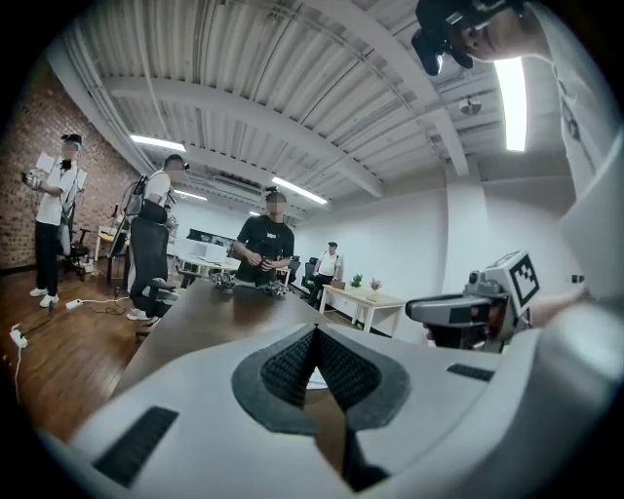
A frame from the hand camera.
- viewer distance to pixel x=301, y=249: 517 centimeters.
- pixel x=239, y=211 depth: 540 centimeters.
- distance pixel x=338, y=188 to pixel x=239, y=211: 408 centimeters.
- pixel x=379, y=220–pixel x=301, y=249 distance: 301 centimeters.
